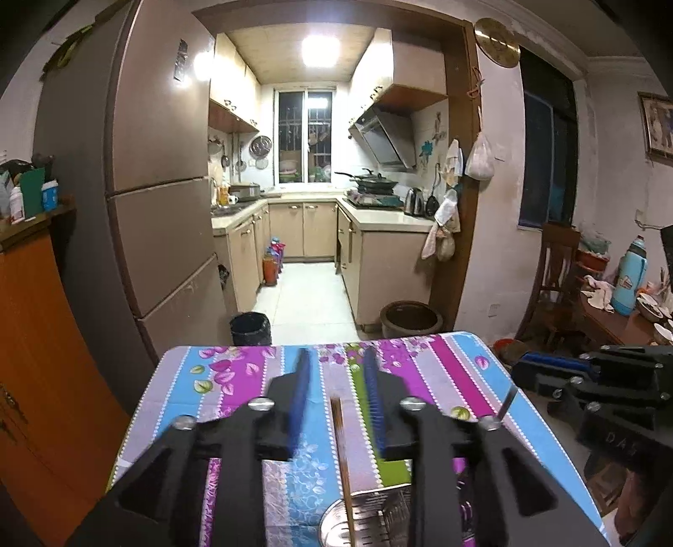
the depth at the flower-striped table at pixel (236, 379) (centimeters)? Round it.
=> 46
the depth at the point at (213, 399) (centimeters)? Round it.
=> 41
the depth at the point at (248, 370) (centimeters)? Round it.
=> 48
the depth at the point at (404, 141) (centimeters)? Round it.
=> 181
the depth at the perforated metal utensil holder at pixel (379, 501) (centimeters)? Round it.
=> 19
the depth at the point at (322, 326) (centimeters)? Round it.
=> 193
